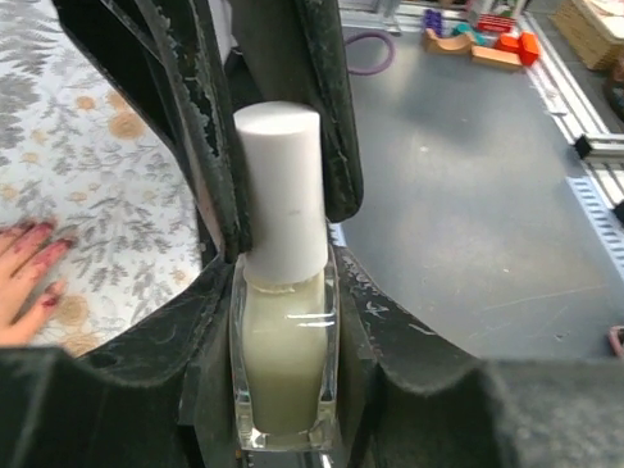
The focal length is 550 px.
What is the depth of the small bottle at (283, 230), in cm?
10.7
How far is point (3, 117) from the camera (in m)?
0.578
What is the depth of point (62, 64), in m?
0.643
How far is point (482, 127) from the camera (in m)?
0.749
